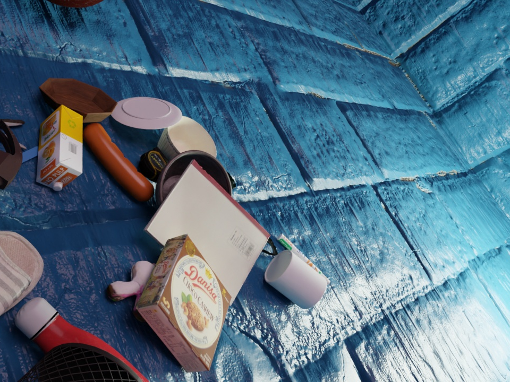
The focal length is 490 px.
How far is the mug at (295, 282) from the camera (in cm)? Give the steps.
Edge pixels: (271, 260), (321, 298)
Real size ≈ 12.1 cm
Size in pixels = sqrt((321 - 271)^2 + (298 - 260)^2) = 63 px
Distance from the camera = focal length * real size / size in pixels = 490 * 12.1 / 63 = 94.1 cm
